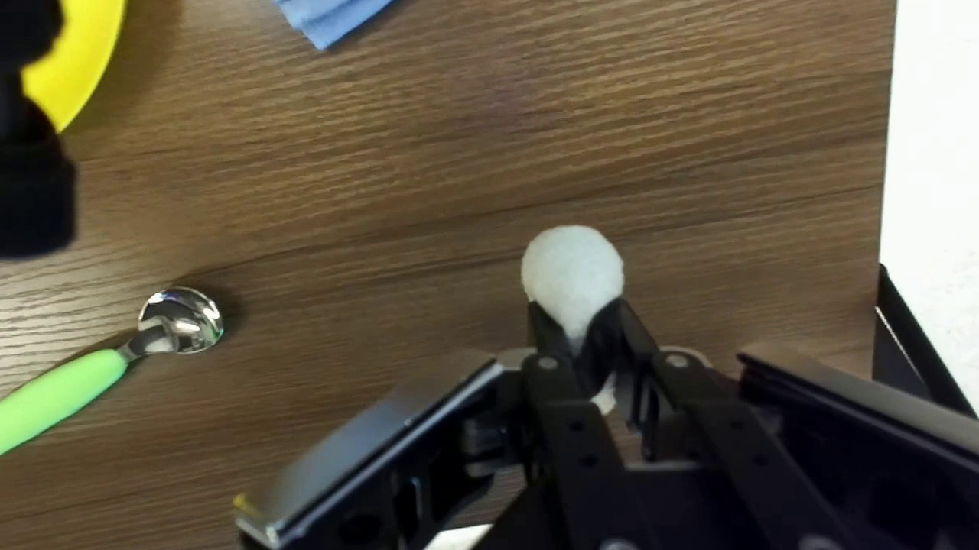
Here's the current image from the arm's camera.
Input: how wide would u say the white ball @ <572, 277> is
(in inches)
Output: about 1.1 inches
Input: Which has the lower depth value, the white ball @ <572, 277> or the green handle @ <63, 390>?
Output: the white ball
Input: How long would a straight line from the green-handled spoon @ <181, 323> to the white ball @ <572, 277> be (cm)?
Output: about 17.3 centimetres
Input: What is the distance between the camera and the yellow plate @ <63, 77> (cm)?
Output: about 20.1 centimetres
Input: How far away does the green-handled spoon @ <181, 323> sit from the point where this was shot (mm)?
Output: about 236 millimetres
